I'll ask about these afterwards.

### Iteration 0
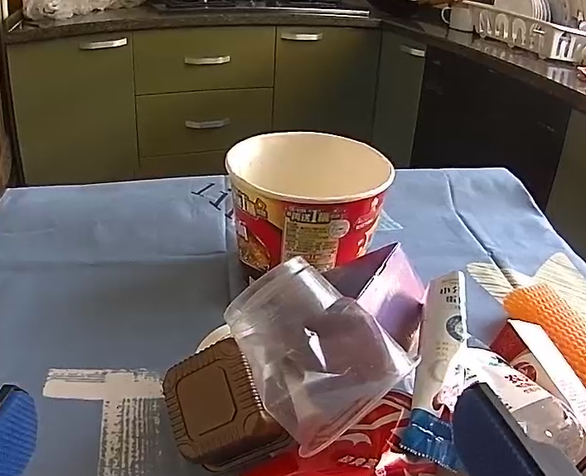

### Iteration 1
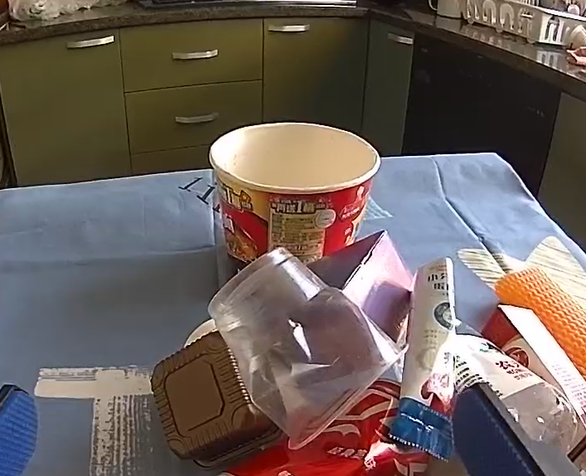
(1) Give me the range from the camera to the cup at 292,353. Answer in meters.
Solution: 0.235 m
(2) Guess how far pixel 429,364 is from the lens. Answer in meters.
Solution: 0.245 m
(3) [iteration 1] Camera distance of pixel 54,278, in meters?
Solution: 0.402 m
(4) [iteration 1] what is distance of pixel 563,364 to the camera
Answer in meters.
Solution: 0.280 m
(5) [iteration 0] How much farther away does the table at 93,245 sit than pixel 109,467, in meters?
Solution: 0.183 m
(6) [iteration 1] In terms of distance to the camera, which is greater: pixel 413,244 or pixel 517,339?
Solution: pixel 413,244
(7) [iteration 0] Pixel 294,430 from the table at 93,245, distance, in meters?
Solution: 0.297 m
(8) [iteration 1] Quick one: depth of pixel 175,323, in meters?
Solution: 0.373 m
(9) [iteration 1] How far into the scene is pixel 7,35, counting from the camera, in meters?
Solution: 1.270 m
